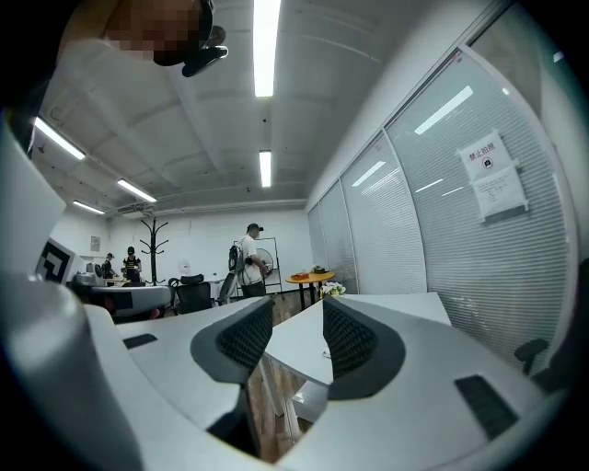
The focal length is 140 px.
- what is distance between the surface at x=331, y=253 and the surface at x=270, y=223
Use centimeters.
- 238.2 cm
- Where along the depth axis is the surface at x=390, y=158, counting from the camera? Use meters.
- 1.170 m
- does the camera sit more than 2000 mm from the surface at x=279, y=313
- Yes
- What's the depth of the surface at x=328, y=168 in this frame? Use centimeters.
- 264.3 cm
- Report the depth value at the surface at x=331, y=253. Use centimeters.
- 294.9 cm
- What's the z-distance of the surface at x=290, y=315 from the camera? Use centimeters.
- 270.5 cm
